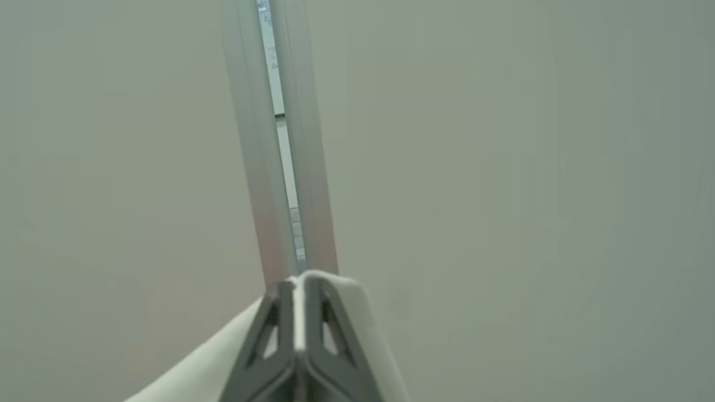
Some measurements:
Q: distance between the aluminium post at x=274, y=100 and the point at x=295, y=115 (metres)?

0.022

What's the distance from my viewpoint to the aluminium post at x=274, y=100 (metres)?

0.418

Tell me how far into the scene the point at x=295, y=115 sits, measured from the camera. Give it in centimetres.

41.9

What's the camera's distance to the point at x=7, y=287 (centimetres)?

44.0

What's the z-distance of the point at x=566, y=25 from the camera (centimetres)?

41.2

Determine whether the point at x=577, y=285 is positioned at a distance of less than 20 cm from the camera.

no

